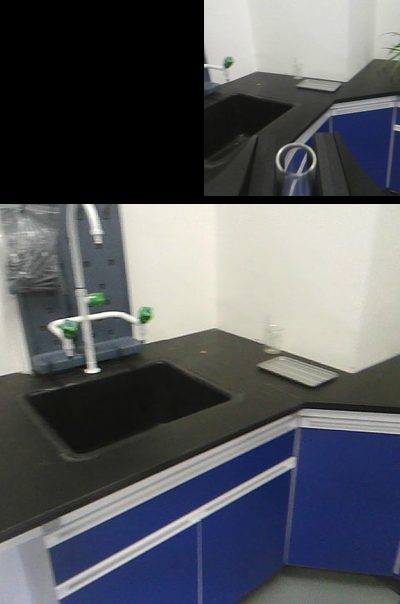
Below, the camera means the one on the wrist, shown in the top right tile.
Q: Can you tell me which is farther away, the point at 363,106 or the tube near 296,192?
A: the point at 363,106
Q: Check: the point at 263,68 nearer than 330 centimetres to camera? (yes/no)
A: yes
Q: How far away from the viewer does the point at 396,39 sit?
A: 1828 millimetres
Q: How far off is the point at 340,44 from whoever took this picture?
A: 1340 millimetres
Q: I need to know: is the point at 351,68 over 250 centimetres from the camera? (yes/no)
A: no
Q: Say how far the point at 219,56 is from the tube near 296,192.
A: 1443 millimetres
